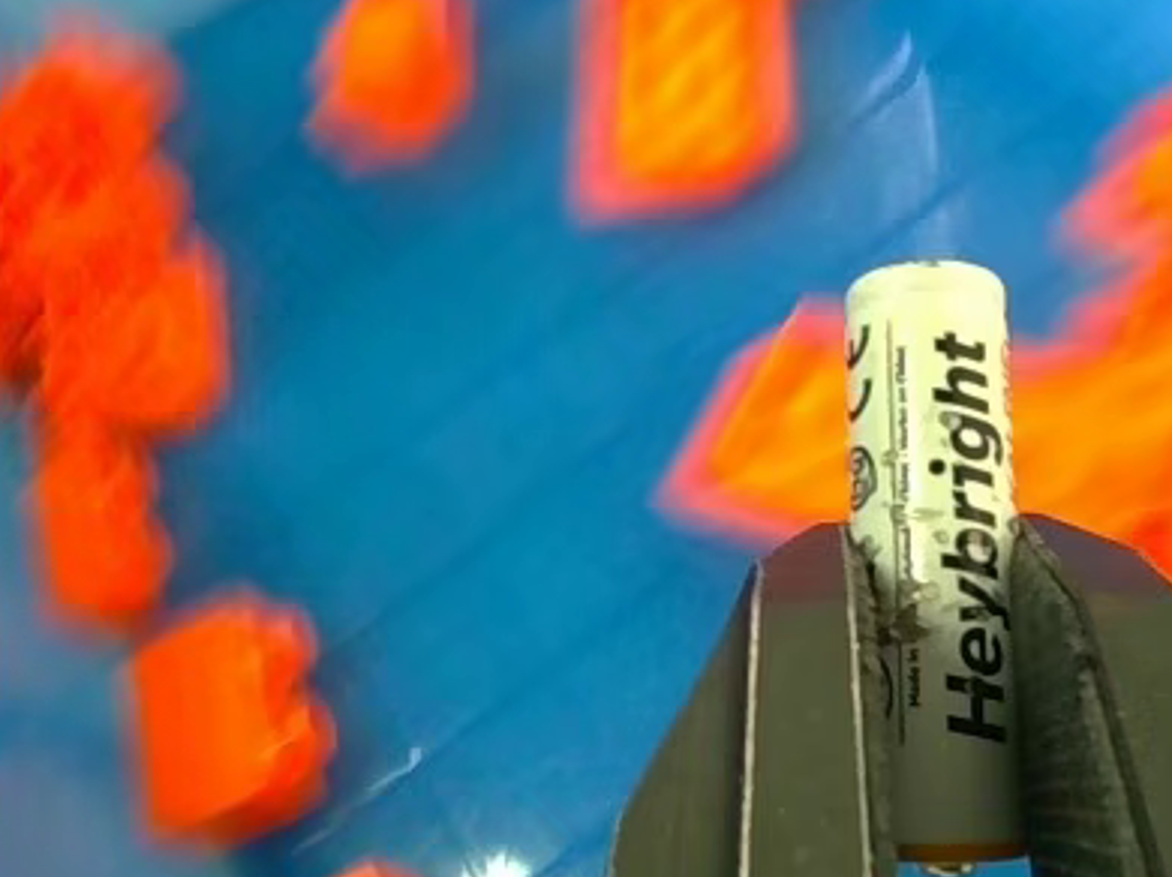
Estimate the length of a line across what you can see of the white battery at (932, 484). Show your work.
Real span ~ 4.9 cm
Edge pixels: (929, 262), (938, 863)
Apparent span = sqrt((938 - 929)**2 + (863 - 262)**2) = 601 px
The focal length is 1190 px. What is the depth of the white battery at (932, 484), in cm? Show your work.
Depth = focal length * real span / apparent span = 1190 * 4.9 / 601 = 9.7 cm
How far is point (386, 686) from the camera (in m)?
0.182
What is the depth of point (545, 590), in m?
0.186
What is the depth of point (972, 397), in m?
0.097
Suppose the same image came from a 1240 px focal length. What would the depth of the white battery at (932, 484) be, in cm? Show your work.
Depth = focal length * real span / apparent span = 1240 * 4.9 / 601 = 10.1 cm
